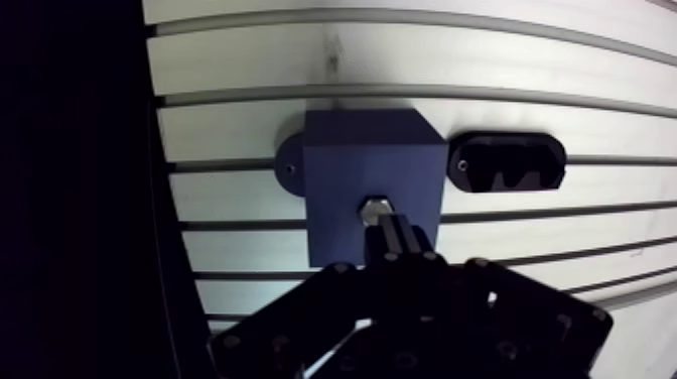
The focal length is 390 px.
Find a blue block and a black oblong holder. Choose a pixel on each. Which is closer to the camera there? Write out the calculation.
Blue block: at (375, 150), depth ≈ 19.1 cm
Black oblong holder: at (502, 160), depth ≈ 24.2 cm
Comparison: 19.1 < 24.2
Closer: blue block
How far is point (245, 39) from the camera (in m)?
0.229
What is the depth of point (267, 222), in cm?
29.7
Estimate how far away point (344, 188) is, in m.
0.200
